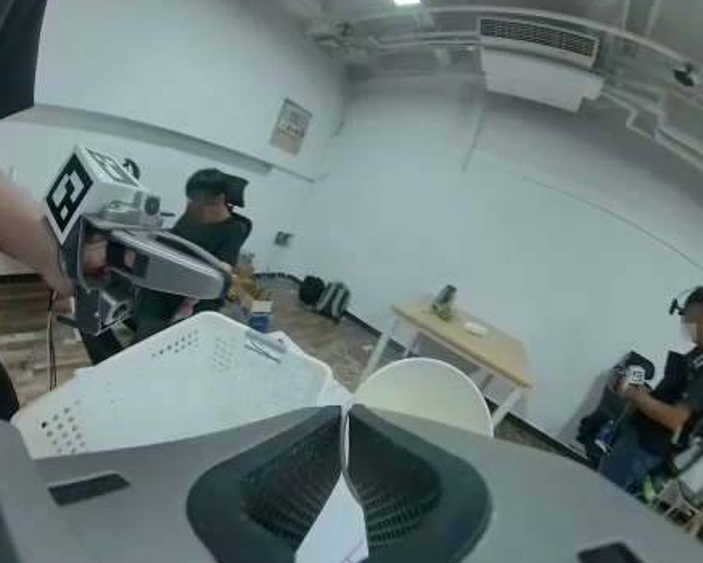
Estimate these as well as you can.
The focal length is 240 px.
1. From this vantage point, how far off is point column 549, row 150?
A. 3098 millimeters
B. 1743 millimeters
B.
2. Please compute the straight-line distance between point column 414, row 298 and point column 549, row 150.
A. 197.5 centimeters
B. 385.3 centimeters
A.
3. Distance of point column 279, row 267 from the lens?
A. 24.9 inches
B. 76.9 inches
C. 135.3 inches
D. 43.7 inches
C.
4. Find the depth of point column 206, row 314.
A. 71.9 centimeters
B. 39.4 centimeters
B.
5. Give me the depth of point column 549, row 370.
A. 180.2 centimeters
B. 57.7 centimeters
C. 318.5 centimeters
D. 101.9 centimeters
A.
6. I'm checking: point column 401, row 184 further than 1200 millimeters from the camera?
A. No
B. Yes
B.
